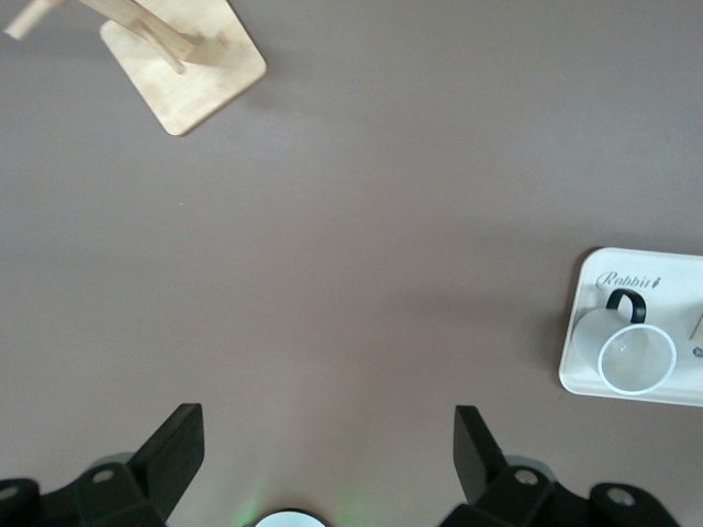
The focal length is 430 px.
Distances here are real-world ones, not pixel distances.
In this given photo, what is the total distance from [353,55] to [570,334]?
0.49 metres

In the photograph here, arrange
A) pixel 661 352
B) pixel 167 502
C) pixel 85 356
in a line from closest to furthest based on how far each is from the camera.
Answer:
pixel 167 502 < pixel 661 352 < pixel 85 356

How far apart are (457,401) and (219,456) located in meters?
0.39

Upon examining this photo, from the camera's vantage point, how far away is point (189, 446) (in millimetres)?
140

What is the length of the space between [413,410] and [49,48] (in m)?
0.71

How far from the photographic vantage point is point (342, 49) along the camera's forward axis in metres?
0.54

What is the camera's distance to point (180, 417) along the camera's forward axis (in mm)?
137

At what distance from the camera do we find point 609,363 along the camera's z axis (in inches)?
23.97

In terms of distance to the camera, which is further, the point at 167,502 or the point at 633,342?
the point at 633,342

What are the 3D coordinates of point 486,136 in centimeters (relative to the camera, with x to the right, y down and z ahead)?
(17.3, -17.3, 55.9)

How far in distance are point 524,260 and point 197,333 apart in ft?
1.60

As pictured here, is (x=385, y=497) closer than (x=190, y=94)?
No

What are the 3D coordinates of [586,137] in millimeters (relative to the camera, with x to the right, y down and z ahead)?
(303, -171, 554)

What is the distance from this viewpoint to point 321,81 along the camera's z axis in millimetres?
552

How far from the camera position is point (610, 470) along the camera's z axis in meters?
0.66

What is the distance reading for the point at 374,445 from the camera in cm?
66.9

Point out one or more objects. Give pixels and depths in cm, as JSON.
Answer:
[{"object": "tray", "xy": [589, 259], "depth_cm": 58.2}, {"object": "cup", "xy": [635, 358], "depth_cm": 58.5}]

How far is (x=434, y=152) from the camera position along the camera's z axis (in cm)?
56.7
